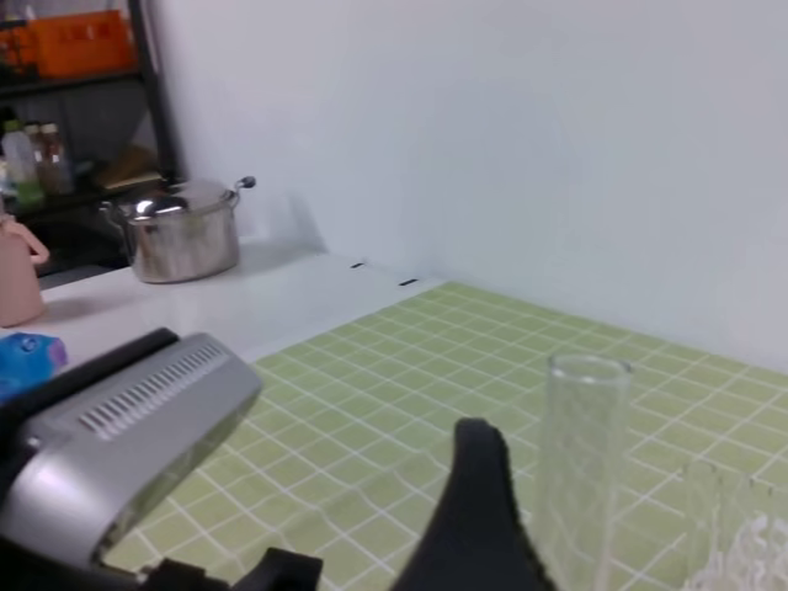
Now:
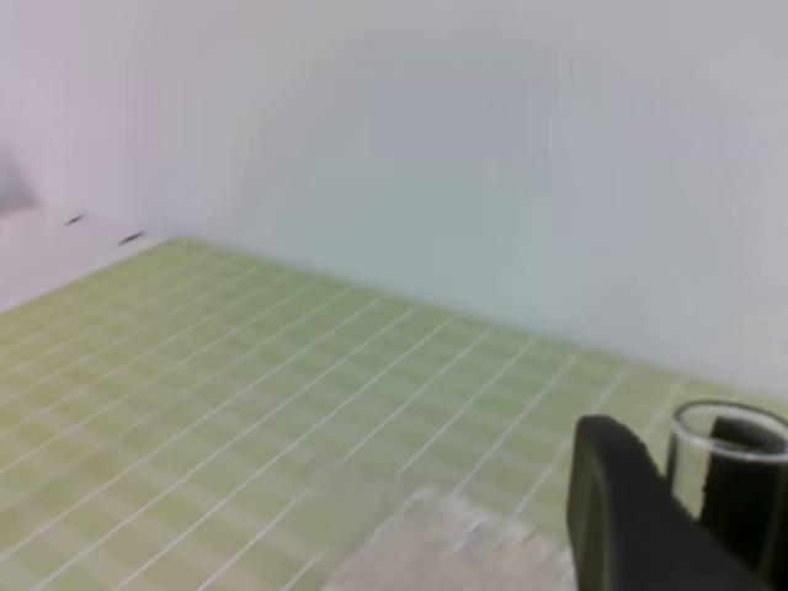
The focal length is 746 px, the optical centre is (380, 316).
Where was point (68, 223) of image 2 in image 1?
[353, 266]
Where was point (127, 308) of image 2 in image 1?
[416, 341]
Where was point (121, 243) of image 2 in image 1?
[401, 285]
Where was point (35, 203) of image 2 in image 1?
[322, 249]
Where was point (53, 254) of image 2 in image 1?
[344, 292]
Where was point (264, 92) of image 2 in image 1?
[555, 147]
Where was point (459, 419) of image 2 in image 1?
[768, 468]
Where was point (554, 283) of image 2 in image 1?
out of view
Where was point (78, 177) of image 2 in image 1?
[365, 227]
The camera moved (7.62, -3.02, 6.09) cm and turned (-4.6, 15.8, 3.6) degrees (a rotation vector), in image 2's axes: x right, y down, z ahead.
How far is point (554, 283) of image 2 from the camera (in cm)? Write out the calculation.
Match in image 1: out of view, so can't triangulate
Estimated depth: about 74.1 cm
